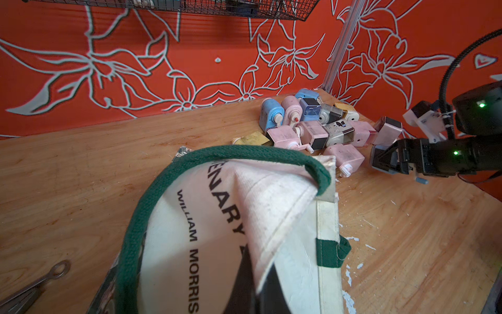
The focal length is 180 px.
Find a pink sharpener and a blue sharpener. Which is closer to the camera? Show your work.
Pink sharpener: pixel (349, 157), depth ≈ 43.5 cm
Blue sharpener: pixel (272, 110), depth ≈ 49.8 cm
Comparison: 43.5 < 49.8
Answer: pink sharpener
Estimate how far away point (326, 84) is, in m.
0.903
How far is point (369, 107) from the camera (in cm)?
76.8
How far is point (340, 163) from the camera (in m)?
0.429
